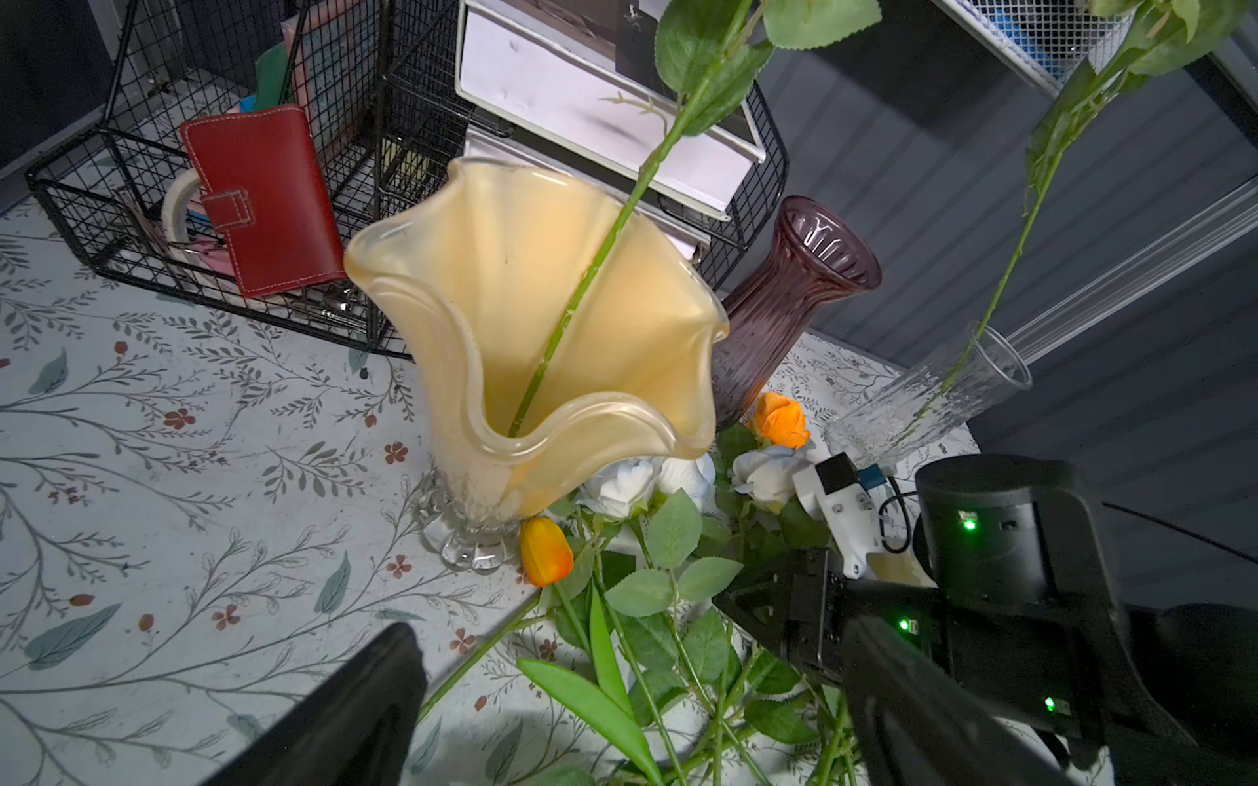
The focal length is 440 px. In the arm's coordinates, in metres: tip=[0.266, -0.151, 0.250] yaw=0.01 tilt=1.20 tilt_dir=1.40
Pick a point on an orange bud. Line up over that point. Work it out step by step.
Orange bud: at (544, 544)
Going straight down, the gripper lands at: (464, 729)
Gap right in the image: about 0.026 m
Gap up in the image: about 0.096 m
Image right, in the arm's axes = (cos(yaw), sin(yaw)) = (cos(0.01), sin(0.01)) = (1.000, 0.010)
Image up, in the arm's axes = (-sin(yaw), cos(yaw)) = (-0.010, 1.000)
Move = gap right * image right + gap up * image up = 0.026 * (1.000, 0.010) + 0.096 * (-0.010, 1.000) = (0.025, 0.096) m
New position = tip + move = (0.266, -0.151) + (0.025, 0.096) = (0.291, -0.055) m
Length of the move = sqrt(0.025^2 + 0.096^2) = 0.099 m
Lined up already (within 0.02 m)? 0.099 >= 0.02, so no
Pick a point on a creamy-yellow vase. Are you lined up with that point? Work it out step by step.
Creamy-yellow vase: at (469, 268)
Going straight down, the gripper lands at: (464, 729)
Gap right in the image: about -0.060 m
Gap up in the image: about 0.144 m
Image right, in the arm's axes = (cos(yaw), sin(yaw)) = (cos(0.01), sin(0.01)) = (1.000, 0.010)
Image up, in the arm's axes = (-sin(yaw), cos(yaw)) = (-0.010, 1.000)
Move = gap right * image right + gap up * image up = -0.060 * (1.000, 0.010) + 0.144 * (-0.010, 1.000) = (-0.061, 0.143) m
New position = tip + move = (0.266, -0.151) + (-0.061, 0.143) = (0.205, -0.008) m
Length of the move = sqrt((-0.061)^2 + 0.143^2) = 0.155 m
Lined up (within 0.02 m)? 0.155 >= 0.02, so no
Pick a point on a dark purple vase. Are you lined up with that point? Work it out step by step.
Dark purple vase: at (819, 268)
Going straight down, the gripper lands at: (464, 729)
Gap right in the image: about 0.163 m
Gap up in the image: about 0.247 m
Image right, in the arm's axes = (cos(yaw), sin(yaw)) = (cos(0.01), sin(0.01)) = (1.000, 0.010)
Image up, in the arm's axes = (-sin(yaw), cos(yaw)) = (-0.010, 1.000)
Move = gap right * image right + gap up * image up = 0.163 * (1.000, 0.010) + 0.247 * (-0.010, 1.000) = (0.161, 0.249) m
New position = tip + move = (0.266, -0.151) + (0.161, 0.249) = (0.427, 0.098) m
Length of the move = sqrt(0.161^2 + 0.249^2) = 0.297 m
Lined up (within 0.02 m)? 0.297 >= 0.02, so no
